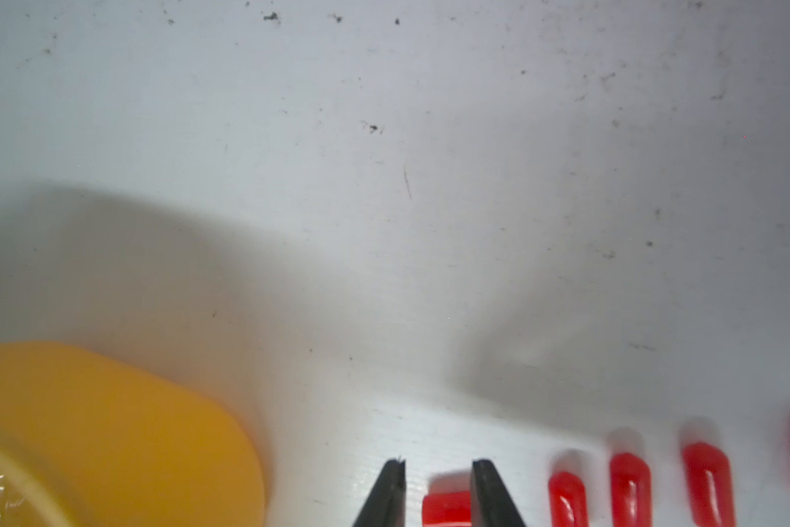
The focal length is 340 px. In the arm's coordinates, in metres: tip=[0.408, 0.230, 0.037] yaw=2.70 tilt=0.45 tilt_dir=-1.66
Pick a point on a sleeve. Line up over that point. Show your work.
Sleeve: at (448, 510)
Spot straight below the gripper: (445, 433)
Gap right in the picture ~ 0.002 m
Gap up in the picture ~ -0.026 m
Picture right, in the arm's axes = (cos(yaw), sin(yaw)) = (cos(2.70), sin(2.70)) = (-0.904, 0.427)
Picture up, in the arm's axes = (-sin(yaw), cos(yaw)) = (-0.427, -0.904)
Move = gap right * picture right + gap up * picture up = 0.002 * (-0.904, 0.427) + (-0.026) * (-0.427, -0.904) = (0.009, 0.024) m
New position = tip + move = (0.408, 0.230) + (0.009, 0.024) = (0.417, 0.254) m
Length of the move = sqrt(0.009**2 + 0.024**2) = 0.026 m
Lined up before the move (within 0.02 m)? 0.026 >= 0.02, so no
